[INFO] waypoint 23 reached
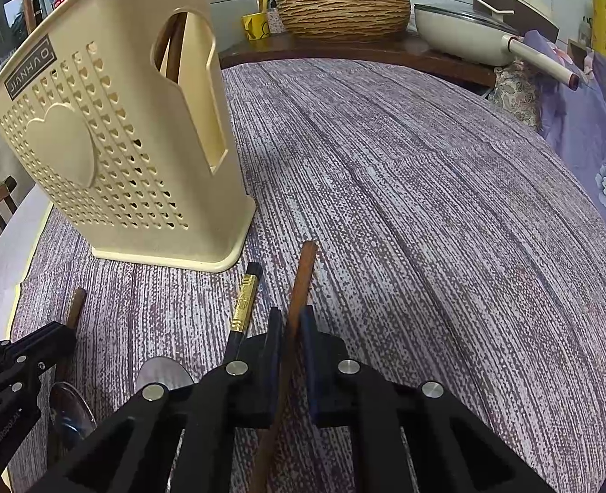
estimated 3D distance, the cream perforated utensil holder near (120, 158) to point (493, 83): 27 in
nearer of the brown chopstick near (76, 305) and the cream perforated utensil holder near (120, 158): the cream perforated utensil holder
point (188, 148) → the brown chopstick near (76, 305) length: 6 in
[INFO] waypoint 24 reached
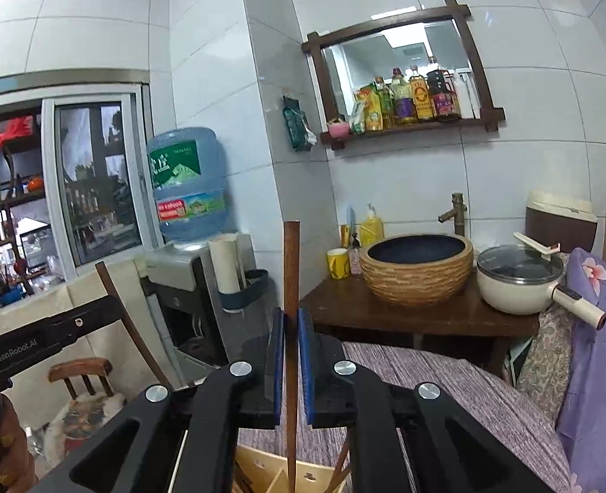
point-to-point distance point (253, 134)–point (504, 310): 36 in
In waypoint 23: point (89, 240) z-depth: 6 in
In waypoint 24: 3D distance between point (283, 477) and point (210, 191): 32 in
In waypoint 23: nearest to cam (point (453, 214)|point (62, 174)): point (62, 174)
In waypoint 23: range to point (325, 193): 7 in
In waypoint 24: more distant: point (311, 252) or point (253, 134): point (311, 252)
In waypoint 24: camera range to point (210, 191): 33 in
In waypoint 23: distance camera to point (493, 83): 17 in
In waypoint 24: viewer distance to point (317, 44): 38 in
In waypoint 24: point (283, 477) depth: 8 in
